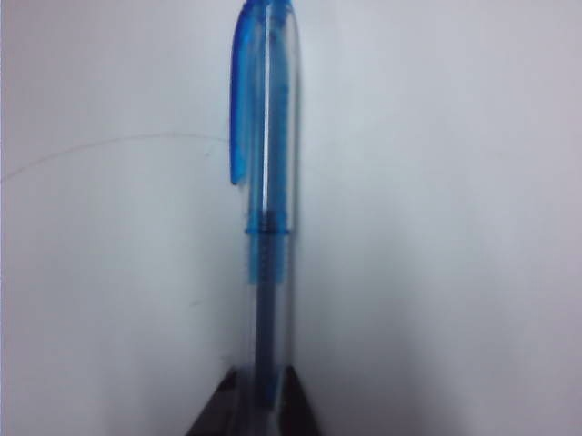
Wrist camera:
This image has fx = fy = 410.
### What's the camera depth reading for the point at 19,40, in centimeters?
about 11.6 centimetres

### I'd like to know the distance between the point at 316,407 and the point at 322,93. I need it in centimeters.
about 8.3 centimetres

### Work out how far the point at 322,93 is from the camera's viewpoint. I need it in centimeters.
about 11.1 centimetres

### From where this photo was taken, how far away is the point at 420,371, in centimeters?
about 10.6 centimetres

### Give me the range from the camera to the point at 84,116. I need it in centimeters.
about 11.4 centimetres

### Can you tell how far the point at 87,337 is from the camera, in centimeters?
about 11.1 centimetres

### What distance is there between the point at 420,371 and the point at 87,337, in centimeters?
about 8.8 centimetres

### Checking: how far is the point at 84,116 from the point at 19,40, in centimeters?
about 3.0 centimetres

